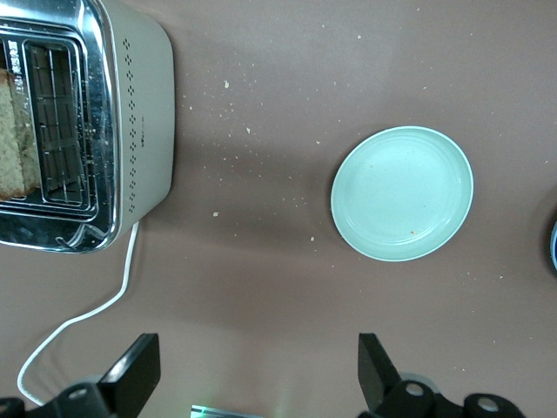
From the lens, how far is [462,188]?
0.473 metres

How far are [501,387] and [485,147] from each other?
451mm

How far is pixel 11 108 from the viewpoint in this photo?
28.1 centimetres

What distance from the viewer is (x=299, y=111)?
18.02 inches

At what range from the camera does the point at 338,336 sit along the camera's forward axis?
0.582 m

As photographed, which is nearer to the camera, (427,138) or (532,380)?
(427,138)

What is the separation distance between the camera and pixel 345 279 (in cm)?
54.3

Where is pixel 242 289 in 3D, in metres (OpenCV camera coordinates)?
(-0.064, 0.126, 0.553)

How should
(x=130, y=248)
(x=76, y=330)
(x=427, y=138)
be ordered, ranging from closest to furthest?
1. (x=427, y=138)
2. (x=130, y=248)
3. (x=76, y=330)

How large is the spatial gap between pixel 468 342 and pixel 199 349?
1.546ft

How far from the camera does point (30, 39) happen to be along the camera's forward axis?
27.0 cm

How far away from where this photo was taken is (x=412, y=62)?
43.4cm

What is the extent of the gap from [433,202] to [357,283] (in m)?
0.172

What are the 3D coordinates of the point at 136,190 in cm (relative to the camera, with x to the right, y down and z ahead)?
(-15.4, -2.4, 35.6)

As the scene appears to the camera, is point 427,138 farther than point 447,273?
No

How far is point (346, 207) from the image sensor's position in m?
0.494

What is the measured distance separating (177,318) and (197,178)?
0.825ft
